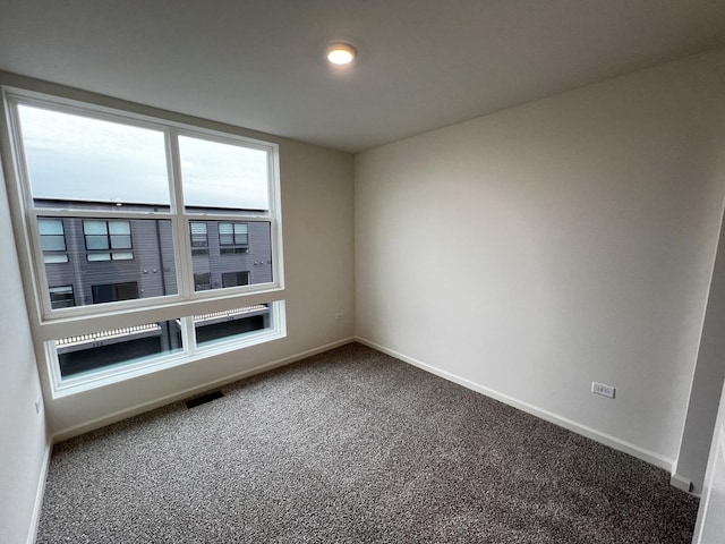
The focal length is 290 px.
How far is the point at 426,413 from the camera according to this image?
8.43ft

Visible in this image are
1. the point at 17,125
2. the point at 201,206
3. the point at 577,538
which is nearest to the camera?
the point at 577,538

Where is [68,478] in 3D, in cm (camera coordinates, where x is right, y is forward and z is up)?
(-187, 187, -131)

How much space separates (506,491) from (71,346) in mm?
3369

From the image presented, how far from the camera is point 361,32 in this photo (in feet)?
5.02

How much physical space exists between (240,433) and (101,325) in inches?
54.6

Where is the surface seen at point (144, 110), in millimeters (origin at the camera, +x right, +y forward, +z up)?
(-1791, 2414, 1326)

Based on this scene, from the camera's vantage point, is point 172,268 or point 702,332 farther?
point 172,268

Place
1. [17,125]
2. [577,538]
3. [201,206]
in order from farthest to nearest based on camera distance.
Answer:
[201,206] → [17,125] → [577,538]

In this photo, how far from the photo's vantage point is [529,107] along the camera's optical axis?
2.34m

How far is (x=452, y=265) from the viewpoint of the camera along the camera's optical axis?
9.84 feet

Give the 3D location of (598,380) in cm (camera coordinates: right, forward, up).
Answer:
(176, 219, -80)

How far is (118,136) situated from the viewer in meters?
2.42

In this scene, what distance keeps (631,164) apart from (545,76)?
0.81 meters

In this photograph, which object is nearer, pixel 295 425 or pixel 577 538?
pixel 577 538

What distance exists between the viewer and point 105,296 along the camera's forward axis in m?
2.42

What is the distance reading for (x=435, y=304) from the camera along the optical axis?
321 cm

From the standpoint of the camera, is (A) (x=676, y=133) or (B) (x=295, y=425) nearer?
(A) (x=676, y=133)

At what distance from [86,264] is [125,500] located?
1.73 m

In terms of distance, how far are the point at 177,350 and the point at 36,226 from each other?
4.79 ft

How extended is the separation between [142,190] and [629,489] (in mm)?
4140

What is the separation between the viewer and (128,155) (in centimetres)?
247

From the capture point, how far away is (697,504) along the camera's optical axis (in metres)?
1.67
